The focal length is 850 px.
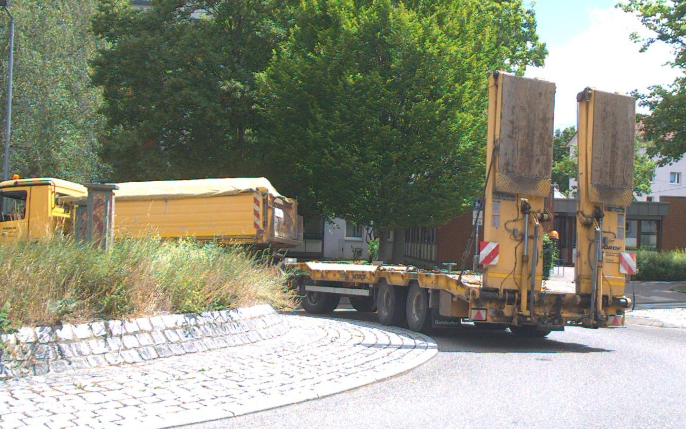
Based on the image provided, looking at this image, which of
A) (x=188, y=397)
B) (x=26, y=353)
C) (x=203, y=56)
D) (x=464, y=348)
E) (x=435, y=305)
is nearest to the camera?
(x=188, y=397)

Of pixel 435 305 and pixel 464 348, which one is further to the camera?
pixel 435 305

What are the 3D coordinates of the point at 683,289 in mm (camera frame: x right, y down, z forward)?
(12003, 2538, 29408)

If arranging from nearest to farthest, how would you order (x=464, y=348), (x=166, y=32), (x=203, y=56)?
(x=464, y=348) → (x=203, y=56) → (x=166, y=32)

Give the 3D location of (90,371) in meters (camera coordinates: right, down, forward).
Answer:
(-2.25, 1.33, 7.78)

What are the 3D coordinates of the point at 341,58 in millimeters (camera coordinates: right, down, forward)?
(-40, -4086, 23389)

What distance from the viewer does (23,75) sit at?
2986 cm

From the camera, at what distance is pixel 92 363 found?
789 centimetres

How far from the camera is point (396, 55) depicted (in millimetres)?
23088

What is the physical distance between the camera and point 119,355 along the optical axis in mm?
8127

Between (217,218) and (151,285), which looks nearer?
(151,285)

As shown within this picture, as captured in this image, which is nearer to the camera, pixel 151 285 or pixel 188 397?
pixel 188 397

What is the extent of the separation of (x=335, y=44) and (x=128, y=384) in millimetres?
17401

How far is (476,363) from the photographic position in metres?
9.76

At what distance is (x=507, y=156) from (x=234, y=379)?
504 cm

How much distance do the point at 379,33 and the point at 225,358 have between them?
16.4m

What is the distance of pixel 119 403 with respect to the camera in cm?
653

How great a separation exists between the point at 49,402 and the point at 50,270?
2038 millimetres

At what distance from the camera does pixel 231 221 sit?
67.0 feet

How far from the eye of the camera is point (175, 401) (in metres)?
6.76

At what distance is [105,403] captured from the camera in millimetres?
6476

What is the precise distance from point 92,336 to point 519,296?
217 inches

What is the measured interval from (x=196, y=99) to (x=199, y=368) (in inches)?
771
